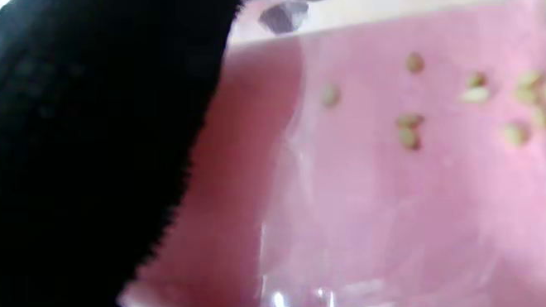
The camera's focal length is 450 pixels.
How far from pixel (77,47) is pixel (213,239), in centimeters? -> 3.4 cm.
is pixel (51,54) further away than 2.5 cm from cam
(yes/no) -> Yes.
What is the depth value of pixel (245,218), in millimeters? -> 74 mm.
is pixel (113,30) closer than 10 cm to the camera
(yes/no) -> Yes.
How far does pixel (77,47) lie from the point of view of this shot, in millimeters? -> 58 mm.
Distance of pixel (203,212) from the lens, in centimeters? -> 7.5 cm.
